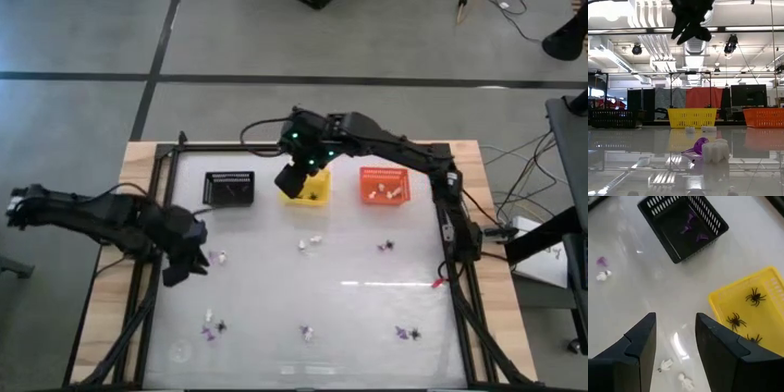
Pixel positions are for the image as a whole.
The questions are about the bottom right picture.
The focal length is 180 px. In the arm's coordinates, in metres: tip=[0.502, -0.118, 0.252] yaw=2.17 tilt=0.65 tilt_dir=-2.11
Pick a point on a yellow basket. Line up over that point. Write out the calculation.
Yellow basket: at (767, 316)
Spot straight below the gripper: (708, 331)
Offset right in the image ≈ 0.103 m
Offset up in the image ≈ 0.025 m
Image right, in the arm's axes = (cos(yaw), sin(yaw)) = (cos(2.17), sin(2.17)) = (-0.564, 0.826)
Image up, in the arm's axes = (-sin(yaw), cos(yaw)) = (-0.826, -0.564)
Move = offset right × image right + offset up × image up = 0.103 × (-0.564, 0.826) + 0.025 × (-0.826, -0.564) = (-0.079, 0.071) m
New position = tip + move = (0.502, -0.118) + (-0.079, 0.071) = (0.423, -0.047) m
Length of the move = √((-0.079)² + 0.071²) = 0.106 m
Lined up before moving (within 0.02 m)? 0.106 ≥ 0.02, so no
